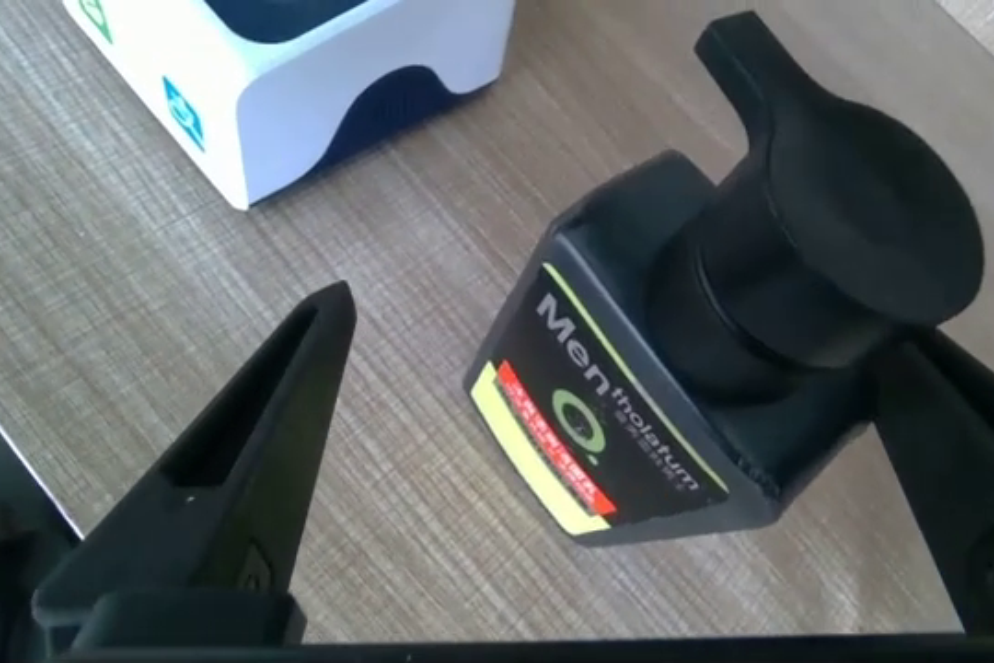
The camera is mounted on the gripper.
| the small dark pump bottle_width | 6 centimetres |
